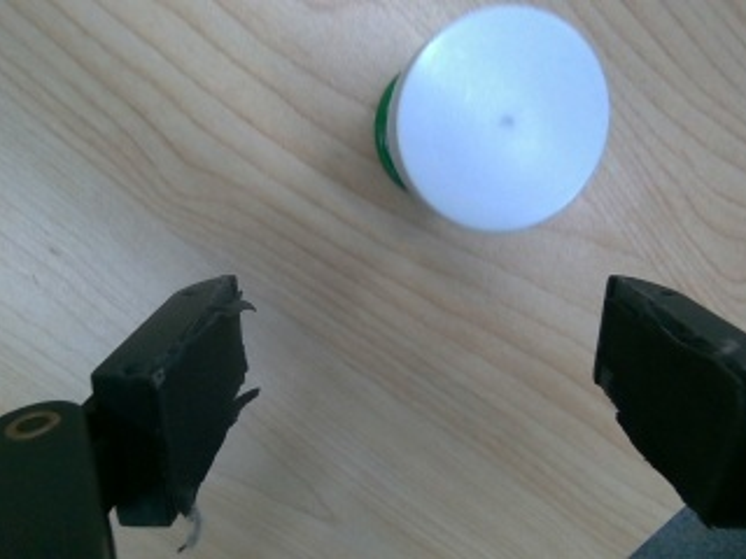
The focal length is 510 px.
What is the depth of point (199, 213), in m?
0.143
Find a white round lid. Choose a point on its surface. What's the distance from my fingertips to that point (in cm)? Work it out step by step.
Where the fingertips would meet: pixel (419, 308), depth ≈ 11.2 cm
White round lid: pixel (500, 115), depth ≈ 9.1 cm
Forward = object depth − fingertip depth = 9.1 − 11.2 = -2.1 cm
Right of the fingertips ≈ 1.3 cm
Down from the fingertips ≈ -3.6 cm
Total distance = √(forward² + right² + down²) = √((-2.1)² + 1.3² + (-3.6)²) = 4.4 cm
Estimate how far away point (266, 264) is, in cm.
14.8
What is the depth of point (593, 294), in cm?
16.0
